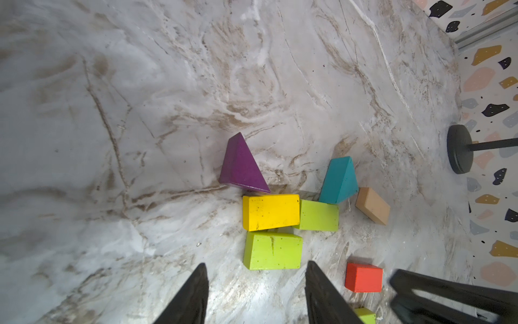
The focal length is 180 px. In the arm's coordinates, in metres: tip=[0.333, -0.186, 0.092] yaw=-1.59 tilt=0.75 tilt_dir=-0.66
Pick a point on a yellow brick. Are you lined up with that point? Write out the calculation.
Yellow brick: pixel (270, 211)
Going straight down, the gripper lands at: (214, 236)
Gap right in the picture ≈ 0.051 m
Gap up in the picture ≈ 0.020 m
Picture right, in the arm's axes = (cos(yaw), sin(yaw)) = (cos(-1.59), sin(-1.59)) = (-0.019, -1.000)
Picture up, in the arm's axes = (-sin(yaw), cos(yaw)) = (1.000, -0.019)
Move = gap right · picture right + gap up · picture up = 0.051 · (-0.019, -1.000) + 0.020 · (1.000, -0.019) = (0.019, -0.051) m
Goal = tip + move = (0.333, -0.186) + (0.019, -0.051) = (0.352, -0.237) m
Distance to move = √(0.019² + (-0.051)²) = 0.054 m
Lined up (within 0.02 m)? 0.054 ≥ 0.02, so no
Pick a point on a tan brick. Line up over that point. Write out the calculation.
Tan brick: pixel (371, 204)
Going straight down, the gripper lands at: (214, 236)
Gap right in the picture ≈ 0.216 m
Gap up in the picture ≈ 0.018 m
Picture right, in the arm's axes = (cos(yaw), sin(yaw)) = (cos(-1.59), sin(-1.59)) = (-0.019, -1.000)
Picture up, in the arm's axes = (-sin(yaw), cos(yaw)) = (1.000, -0.019)
Move = gap right · picture right + gap up · picture up = 0.216 · (-0.019, -1.000) + 0.018 · (1.000, -0.019) = (0.014, -0.216) m
Goal = tip + move = (0.333, -0.186) + (0.014, -0.216) = (0.347, -0.402) m
Distance to move = √(0.014² + (-0.216)²) = 0.216 m
Lined up already (within 0.02 m)? 0.216 ≥ 0.02, so no
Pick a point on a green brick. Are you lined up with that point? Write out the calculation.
Green brick: pixel (272, 250)
Going straight down, the gripper lands at: (214, 236)
Gap right in the picture ≈ 0.052 m
Gap up in the picture ≈ -0.015 m
Picture right, in the arm's axes = (cos(yaw), sin(yaw)) = (cos(-1.59), sin(-1.59)) = (-0.019, -1.000)
Picture up, in the arm's axes = (-sin(yaw), cos(yaw)) = (1.000, -0.019)
Move = gap right · picture right + gap up · picture up = 0.052 · (-0.019, -1.000) + (-0.015) · (1.000, -0.019) = (-0.016, -0.052) m
Goal = tip + move = (0.333, -0.186) + (-0.016, -0.052) = (0.317, -0.238) m
Distance to move = √((-0.016)² + (-0.052)²) = 0.054 m
Lined up (within 0.02 m)? 0.054 ≥ 0.02, so no
